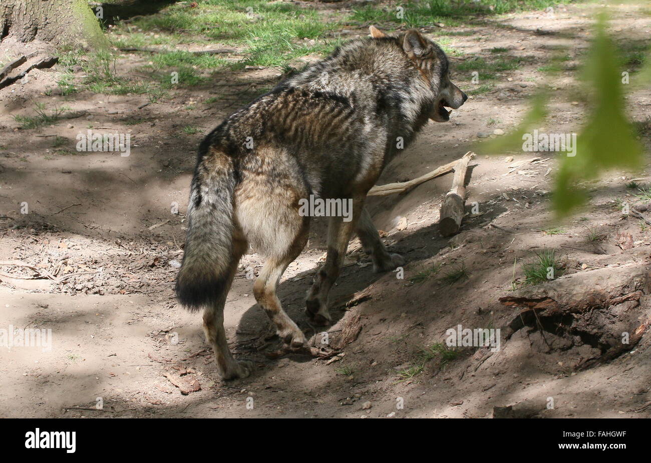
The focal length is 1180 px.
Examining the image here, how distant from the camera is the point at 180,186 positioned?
16359 millimetres

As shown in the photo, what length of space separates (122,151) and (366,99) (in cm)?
681

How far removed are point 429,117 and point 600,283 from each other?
4.87 metres

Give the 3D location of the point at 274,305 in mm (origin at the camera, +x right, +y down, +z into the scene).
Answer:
(-437, 638, 10148)

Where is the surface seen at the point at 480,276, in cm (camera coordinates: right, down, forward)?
(133, 39, 1009)

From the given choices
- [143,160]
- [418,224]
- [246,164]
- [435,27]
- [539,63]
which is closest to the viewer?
[246,164]

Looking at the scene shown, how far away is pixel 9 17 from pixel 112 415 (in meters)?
13.8

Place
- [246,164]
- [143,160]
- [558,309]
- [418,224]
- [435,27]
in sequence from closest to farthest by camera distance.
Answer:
[558,309] < [246,164] < [418,224] < [143,160] < [435,27]

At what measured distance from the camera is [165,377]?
32.9 ft

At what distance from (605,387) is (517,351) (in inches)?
56.0

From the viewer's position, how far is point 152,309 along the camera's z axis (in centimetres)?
1214

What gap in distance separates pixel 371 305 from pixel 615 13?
810 centimetres

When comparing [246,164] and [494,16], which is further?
[494,16]

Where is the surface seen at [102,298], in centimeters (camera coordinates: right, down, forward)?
(-229, 69, 1209)

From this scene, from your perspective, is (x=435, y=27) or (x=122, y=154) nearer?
(x=122, y=154)

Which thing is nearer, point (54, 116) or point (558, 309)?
point (558, 309)

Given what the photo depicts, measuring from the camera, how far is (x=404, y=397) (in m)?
8.45

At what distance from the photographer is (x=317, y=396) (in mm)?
9289

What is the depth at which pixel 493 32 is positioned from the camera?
988 inches

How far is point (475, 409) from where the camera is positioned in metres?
7.51

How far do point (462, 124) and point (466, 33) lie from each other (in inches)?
338

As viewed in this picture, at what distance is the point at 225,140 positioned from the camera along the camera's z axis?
9.87 metres

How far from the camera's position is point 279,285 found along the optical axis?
1333 cm
